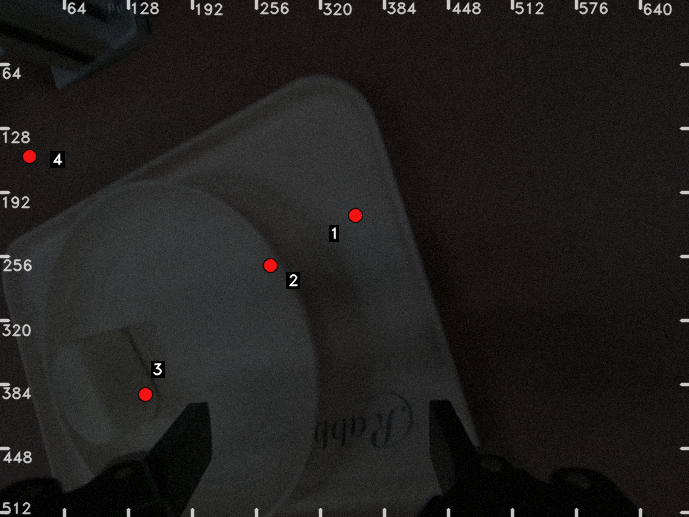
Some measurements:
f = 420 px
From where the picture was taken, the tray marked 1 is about 20.7cm away.
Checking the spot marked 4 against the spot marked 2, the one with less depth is the spot marked 2.
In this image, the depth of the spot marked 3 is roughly 26.0cm.
